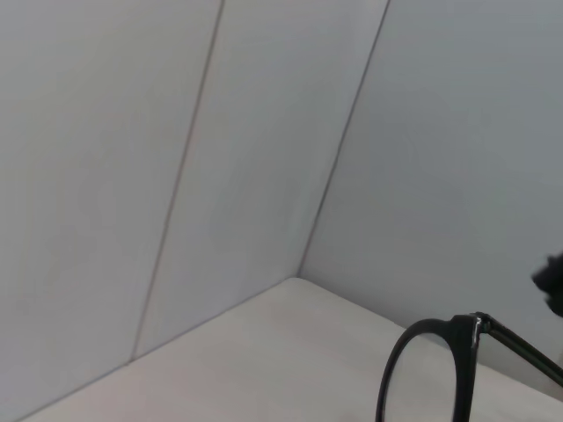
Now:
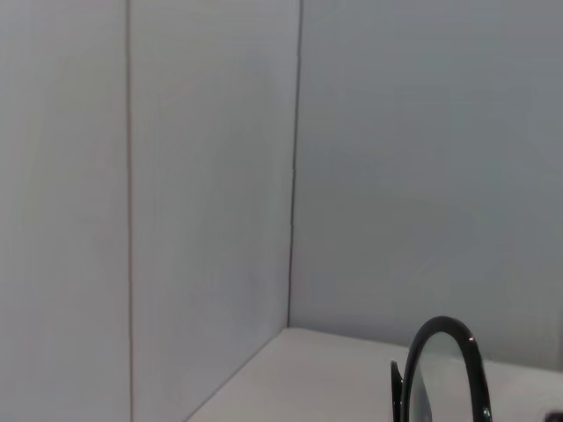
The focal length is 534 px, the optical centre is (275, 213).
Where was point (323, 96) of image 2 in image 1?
[400, 62]
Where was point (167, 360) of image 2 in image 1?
[184, 270]
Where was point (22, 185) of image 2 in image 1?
[110, 54]
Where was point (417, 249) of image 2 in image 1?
[444, 240]
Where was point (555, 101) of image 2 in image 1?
out of view
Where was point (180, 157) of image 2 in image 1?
[253, 78]
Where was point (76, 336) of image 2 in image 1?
[115, 217]
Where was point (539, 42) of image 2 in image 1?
out of view
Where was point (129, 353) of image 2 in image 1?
[155, 251]
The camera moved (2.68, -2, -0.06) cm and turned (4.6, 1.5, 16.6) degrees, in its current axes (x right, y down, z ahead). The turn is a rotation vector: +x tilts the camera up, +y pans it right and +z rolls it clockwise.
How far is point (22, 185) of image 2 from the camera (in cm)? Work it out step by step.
Match in image 1: (110, 54)
Lens distortion: small
With the camera's turn undone = (110, 54) rotated by (-4.6, -1.5, -16.6) degrees = (65, 153)
Shift in x = 65 - 22 = 43 px
Pixels from centre = 65 - 275 = -210 px
Depth = (focal length · move right - pixels from centre · move ahead) / shift = (534 · 2.68 - (-210) · (-0.06)) / 43 = (1431.12 - 12.6) / 43 = 1418.52 / 43 = 33.0 cm
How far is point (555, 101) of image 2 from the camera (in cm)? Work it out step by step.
Match in image 1: out of view, so can't triangulate
Estimated depth ≈ 68.6 cm
